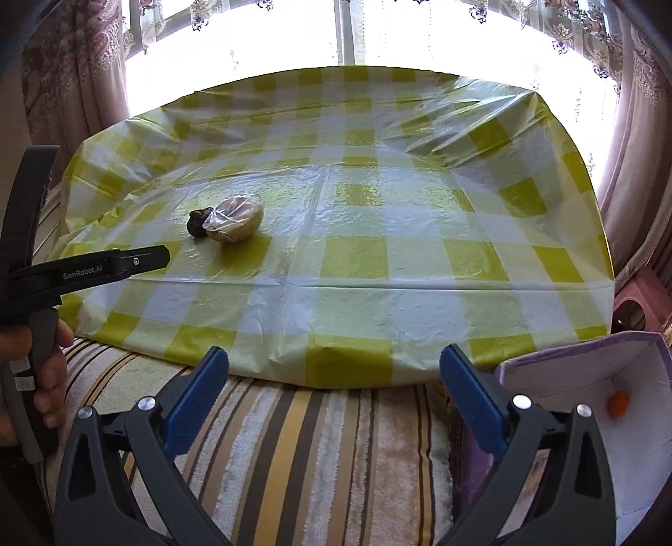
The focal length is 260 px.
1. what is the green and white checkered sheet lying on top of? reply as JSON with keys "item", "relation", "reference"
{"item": "green and white checkered sheet", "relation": "on", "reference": "striped fabric surface"}
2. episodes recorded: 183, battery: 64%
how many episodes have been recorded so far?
183 episodes have been recorded so far.
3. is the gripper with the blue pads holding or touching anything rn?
No, its jaws are open and nothing is between them.
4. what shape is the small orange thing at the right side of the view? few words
roughly round
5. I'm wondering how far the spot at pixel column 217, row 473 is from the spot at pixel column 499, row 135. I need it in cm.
About 47.7 centimetres apart.
